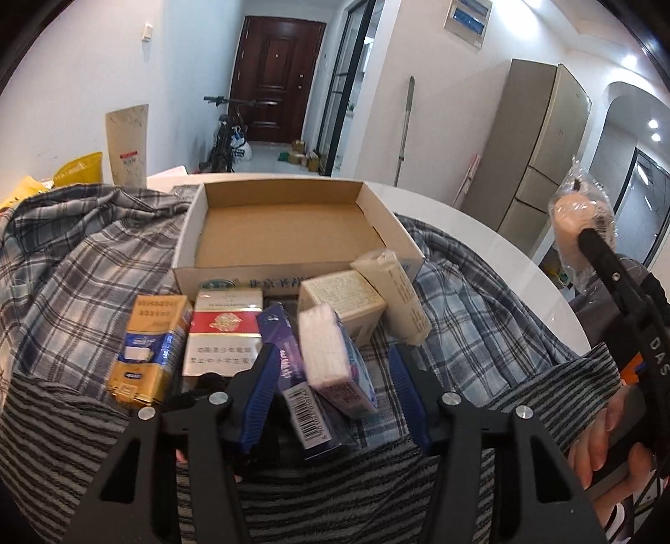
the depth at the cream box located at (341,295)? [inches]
7.2in
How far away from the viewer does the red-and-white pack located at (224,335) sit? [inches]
6.5in
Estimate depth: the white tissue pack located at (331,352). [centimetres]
12.5cm
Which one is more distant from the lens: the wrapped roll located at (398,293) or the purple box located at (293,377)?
The wrapped roll
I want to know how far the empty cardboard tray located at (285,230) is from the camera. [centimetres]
31.1cm
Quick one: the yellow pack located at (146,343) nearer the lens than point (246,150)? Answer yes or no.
Yes
